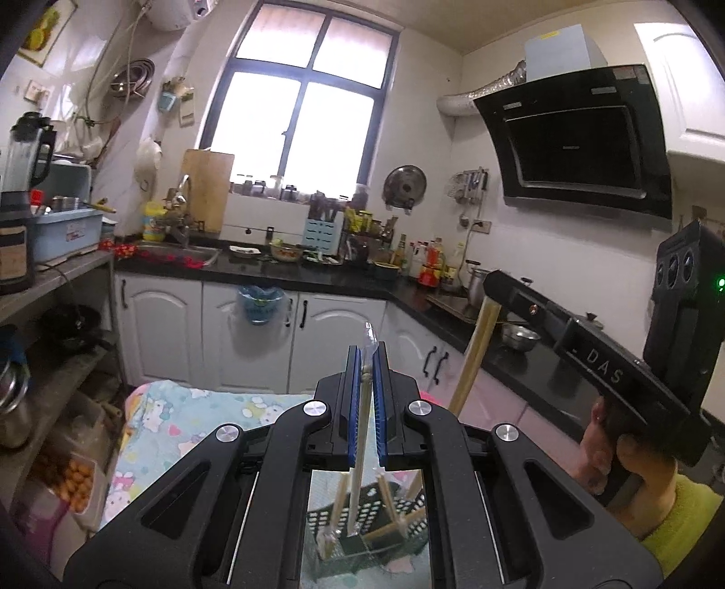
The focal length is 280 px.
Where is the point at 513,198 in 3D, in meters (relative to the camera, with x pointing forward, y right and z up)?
(1.236, 0.781, 0.465)

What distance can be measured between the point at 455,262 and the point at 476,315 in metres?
0.692

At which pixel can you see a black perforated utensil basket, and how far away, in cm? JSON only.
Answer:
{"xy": [372, 520], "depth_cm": 29.3}

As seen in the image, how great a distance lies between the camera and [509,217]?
1327mm

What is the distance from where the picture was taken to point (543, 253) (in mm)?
1118

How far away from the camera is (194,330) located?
102.2cm

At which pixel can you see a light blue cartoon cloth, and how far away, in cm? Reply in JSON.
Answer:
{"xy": [181, 416], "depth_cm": 45.8}

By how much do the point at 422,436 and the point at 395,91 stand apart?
2094 mm

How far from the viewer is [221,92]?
4.194ft

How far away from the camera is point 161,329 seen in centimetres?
96.2

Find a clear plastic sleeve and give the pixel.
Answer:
(361, 435)

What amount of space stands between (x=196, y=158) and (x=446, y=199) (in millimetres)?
1613

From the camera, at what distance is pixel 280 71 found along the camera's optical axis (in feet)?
4.512

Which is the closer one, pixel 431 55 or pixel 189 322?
pixel 189 322

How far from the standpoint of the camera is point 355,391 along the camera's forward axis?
0.286 ft

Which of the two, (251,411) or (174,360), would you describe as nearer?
(251,411)

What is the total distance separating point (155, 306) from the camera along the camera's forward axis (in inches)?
36.56

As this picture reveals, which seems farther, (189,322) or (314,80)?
(314,80)

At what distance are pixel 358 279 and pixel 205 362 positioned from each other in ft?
2.739

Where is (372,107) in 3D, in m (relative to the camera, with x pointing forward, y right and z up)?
(1.650, 0.074, 1.265)
